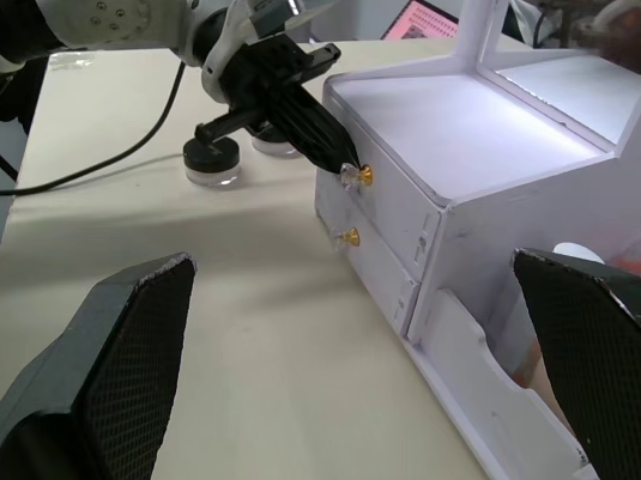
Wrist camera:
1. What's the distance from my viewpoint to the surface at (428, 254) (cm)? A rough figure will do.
about 25cm
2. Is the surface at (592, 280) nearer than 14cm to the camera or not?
yes
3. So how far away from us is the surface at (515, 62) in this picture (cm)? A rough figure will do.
about 39cm
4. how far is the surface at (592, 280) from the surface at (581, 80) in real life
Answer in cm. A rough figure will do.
about 33cm
